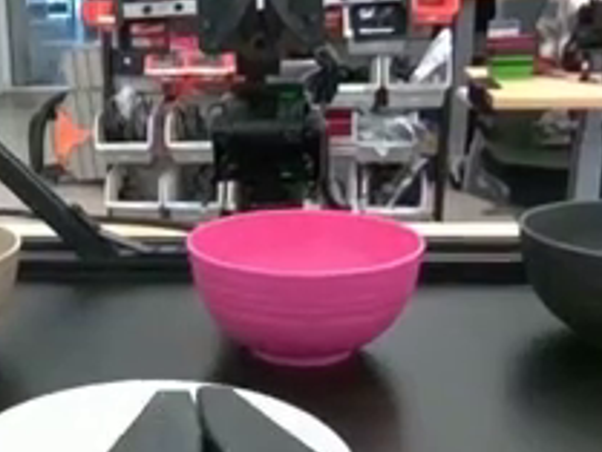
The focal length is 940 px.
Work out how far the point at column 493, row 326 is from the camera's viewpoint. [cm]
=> 68.9 centimetres
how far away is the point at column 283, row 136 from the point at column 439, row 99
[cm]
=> 183.2 centimetres
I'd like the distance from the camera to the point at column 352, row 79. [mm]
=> 2497 millimetres
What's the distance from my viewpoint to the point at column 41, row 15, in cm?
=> 525.0 centimetres
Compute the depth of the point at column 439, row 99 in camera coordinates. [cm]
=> 253.3 centimetres
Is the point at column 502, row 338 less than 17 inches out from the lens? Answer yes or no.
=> No
